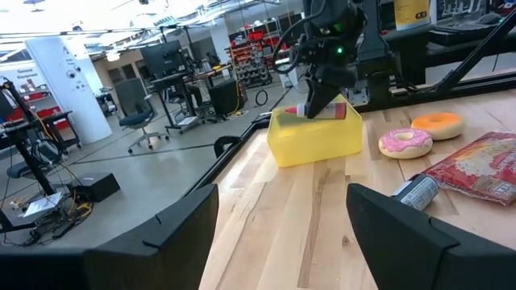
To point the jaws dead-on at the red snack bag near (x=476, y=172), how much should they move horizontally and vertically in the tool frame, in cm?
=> The gripper should go 26.7 cm to the right and 8.9 cm down.
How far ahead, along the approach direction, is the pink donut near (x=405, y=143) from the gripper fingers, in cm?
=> Around 31.5 cm to go.
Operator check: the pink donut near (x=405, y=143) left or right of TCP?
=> That's right.
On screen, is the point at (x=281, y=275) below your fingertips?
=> Yes.
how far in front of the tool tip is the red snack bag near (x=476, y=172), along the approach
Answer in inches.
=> Approximately 8.1 in.
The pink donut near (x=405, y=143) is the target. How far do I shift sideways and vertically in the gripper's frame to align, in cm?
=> To center the pink donut near (x=405, y=143) on the tool axis, the gripper moves 23.2 cm to the right and 8.7 cm down.
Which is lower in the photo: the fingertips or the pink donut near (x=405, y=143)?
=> The fingertips are lower in the photo.
